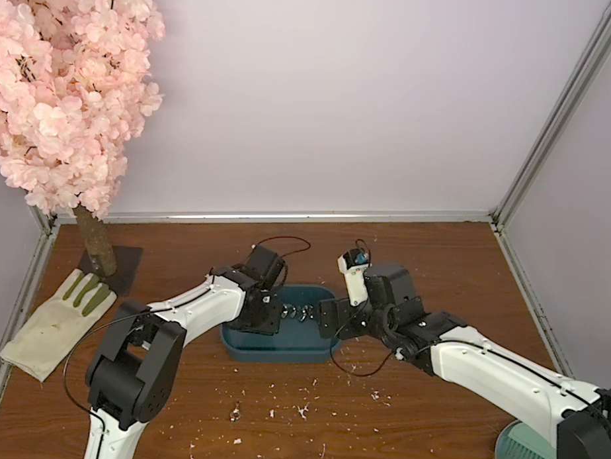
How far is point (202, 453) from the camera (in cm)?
86.4
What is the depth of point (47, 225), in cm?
125.9
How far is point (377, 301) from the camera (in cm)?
69.7
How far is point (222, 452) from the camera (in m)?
0.867
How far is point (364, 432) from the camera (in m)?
0.885
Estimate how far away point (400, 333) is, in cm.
65.9
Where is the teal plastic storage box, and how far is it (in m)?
(297, 304), 1.045 m
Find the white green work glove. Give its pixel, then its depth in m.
(67, 316), 1.047 m
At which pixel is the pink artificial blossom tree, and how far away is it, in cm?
(46, 75), 68.4 cm
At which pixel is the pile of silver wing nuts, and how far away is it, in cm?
(299, 312), 104.3 cm
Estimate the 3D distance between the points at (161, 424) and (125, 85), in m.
0.598
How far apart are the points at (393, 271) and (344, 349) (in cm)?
35.6
